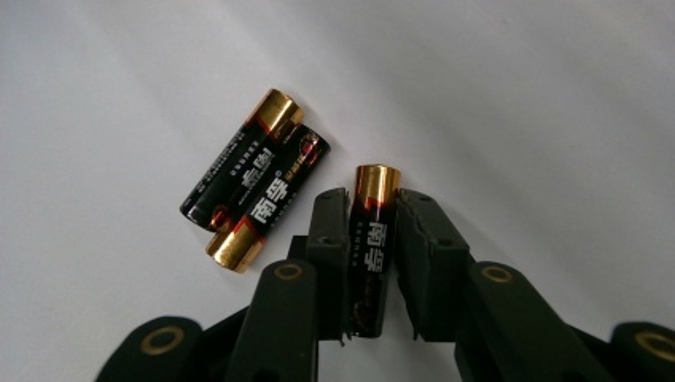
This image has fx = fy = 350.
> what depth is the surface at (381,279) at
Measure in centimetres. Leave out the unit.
8.6
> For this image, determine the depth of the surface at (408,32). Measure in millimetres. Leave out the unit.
125
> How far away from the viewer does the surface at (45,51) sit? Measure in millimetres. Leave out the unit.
140
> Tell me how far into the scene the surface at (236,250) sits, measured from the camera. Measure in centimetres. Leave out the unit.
10.3
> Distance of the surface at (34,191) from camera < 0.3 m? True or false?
true
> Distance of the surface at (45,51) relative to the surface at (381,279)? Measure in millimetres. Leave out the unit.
161
